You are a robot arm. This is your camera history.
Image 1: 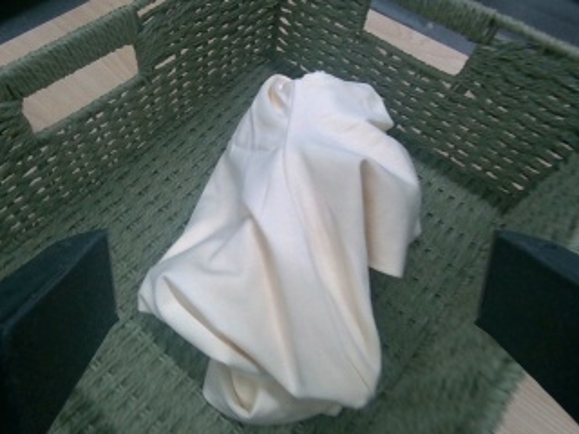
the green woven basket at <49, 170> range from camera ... 244mm
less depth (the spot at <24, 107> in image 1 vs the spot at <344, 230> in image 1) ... the spot at <344, 230> in image 1
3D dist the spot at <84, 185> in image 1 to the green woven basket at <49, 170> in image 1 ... 37mm
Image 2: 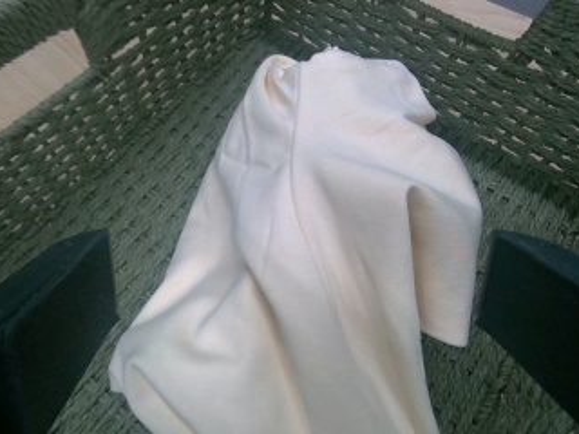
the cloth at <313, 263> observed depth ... 141mm
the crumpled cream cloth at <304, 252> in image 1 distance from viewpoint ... 194mm
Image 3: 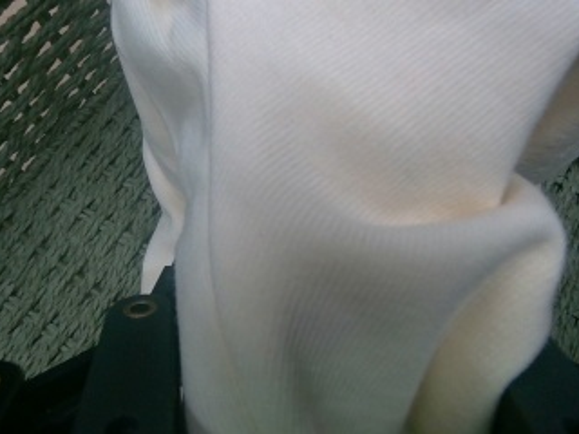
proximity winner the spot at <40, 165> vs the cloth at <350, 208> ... the cloth at <350, 208>
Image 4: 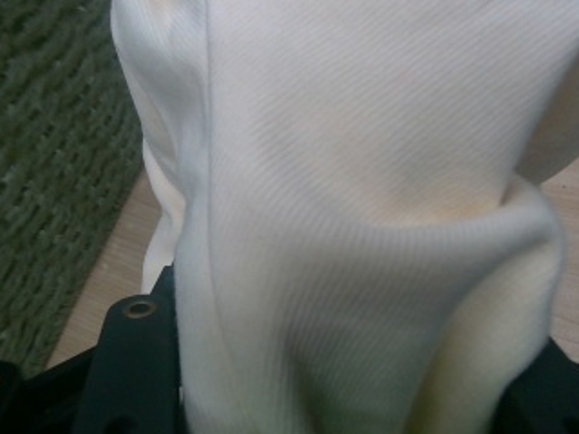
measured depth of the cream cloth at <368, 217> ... 52mm
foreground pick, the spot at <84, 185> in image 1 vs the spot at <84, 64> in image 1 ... the spot at <84, 64> in image 1
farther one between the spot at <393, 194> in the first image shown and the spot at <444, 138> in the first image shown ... the spot at <444, 138> in the first image shown
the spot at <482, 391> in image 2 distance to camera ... 197mm
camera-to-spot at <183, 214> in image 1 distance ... 283mm
